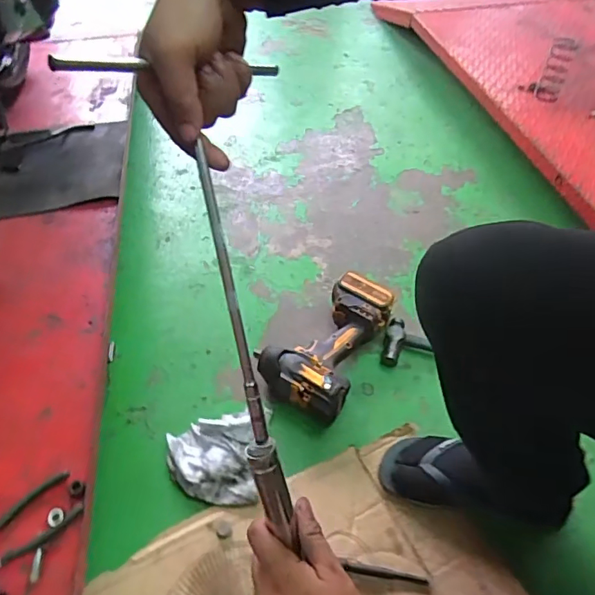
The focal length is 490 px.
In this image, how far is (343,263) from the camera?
3.526 feet

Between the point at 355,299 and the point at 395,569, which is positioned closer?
the point at 395,569

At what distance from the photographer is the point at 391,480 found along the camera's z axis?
76.6cm

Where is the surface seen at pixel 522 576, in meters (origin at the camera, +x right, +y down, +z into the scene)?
(0.303, 0.373, 0.711)

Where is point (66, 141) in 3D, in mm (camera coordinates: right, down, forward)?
(-554, -376, 1114)

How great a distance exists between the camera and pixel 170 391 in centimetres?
87.3

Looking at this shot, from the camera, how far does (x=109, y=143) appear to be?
3.820 ft

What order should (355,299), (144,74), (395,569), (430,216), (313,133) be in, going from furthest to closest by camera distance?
(313,133)
(430,216)
(355,299)
(395,569)
(144,74)

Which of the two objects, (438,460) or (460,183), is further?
(460,183)

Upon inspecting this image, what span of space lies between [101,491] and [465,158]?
3.790ft

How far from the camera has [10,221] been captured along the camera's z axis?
93.4cm

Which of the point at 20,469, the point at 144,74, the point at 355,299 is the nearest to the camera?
the point at 144,74

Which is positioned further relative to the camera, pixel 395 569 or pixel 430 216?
pixel 430 216

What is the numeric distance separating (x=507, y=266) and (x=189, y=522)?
0.564m

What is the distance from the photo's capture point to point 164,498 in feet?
2.542

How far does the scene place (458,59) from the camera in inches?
55.39

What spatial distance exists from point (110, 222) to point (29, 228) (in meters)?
0.158

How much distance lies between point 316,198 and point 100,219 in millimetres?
525

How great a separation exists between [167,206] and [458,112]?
946mm

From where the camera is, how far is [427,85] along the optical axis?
5.160ft

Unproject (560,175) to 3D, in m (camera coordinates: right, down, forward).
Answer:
(0.562, -0.265, 1.045)

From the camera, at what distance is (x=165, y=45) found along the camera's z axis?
310mm

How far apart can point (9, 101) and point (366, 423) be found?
128.4 cm
